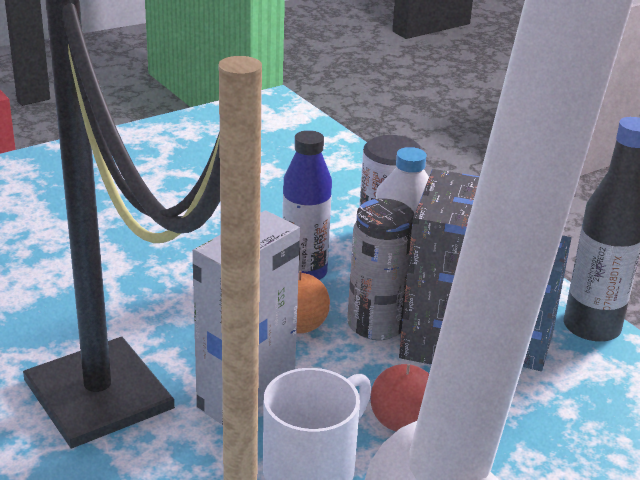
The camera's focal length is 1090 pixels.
(1) Which has the lower depth value, the spot at (516,13) or the spot at (121,303)?
Solution: spot at (121,303)
(2) Estimate the true distance between the mug at (312,409) and the box at (434,259). I need it in cm. Leave out the unit.
Solution: 17.8
(3) Is the bottle at (608,245) more distant from the camera than 200cm? Write 1 for yes and 0 for no.
Solution: 0
(4) Checking: how far is the mug at (312,409) from my camera right now? I need it in cm. Leave out the unit.
Solution: 95.5
